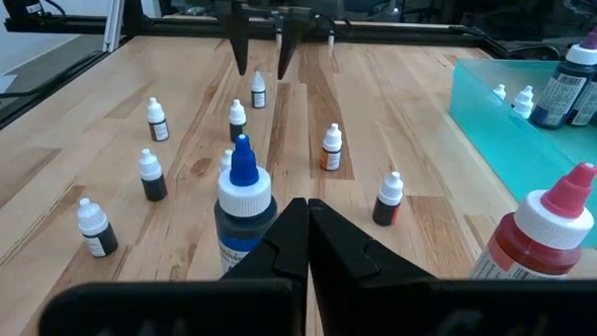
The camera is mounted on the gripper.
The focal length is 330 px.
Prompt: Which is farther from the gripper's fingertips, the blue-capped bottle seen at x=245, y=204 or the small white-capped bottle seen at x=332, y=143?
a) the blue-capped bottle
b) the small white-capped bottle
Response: b

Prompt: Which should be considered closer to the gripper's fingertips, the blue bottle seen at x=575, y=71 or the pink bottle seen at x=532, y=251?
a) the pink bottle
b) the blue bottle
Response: a

